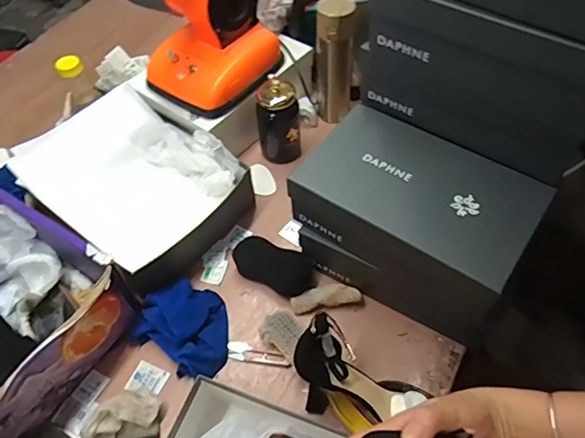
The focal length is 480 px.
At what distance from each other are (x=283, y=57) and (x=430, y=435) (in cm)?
73.4

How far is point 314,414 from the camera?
649 mm

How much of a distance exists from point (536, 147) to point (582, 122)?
0.228 ft

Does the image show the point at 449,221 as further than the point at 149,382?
No

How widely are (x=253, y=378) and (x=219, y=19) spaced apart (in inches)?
22.22

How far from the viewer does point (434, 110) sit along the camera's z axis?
649mm

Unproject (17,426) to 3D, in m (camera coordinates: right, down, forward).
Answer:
(-0.344, 0.260, 0.603)

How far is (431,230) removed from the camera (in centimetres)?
58.6

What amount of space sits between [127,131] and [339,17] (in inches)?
16.20

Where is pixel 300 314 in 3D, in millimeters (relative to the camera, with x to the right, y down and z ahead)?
(12, 145, 734)

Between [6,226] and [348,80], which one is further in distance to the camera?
[348,80]

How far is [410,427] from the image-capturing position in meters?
0.37

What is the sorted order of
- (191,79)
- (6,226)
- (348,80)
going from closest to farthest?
1. (6,226)
2. (191,79)
3. (348,80)

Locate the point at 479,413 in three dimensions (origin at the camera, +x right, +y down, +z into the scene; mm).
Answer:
(157, 164, 406)

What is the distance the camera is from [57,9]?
8.117 feet

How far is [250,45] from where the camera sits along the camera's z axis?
887mm

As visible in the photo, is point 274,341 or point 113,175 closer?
point 274,341

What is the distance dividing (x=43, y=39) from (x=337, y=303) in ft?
3.24

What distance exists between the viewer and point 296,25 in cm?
95.5

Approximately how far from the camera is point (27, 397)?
59.5 centimetres

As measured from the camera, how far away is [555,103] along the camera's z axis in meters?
0.53

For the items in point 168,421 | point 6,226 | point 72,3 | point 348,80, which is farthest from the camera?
point 72,3

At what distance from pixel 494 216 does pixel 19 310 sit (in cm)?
67.1
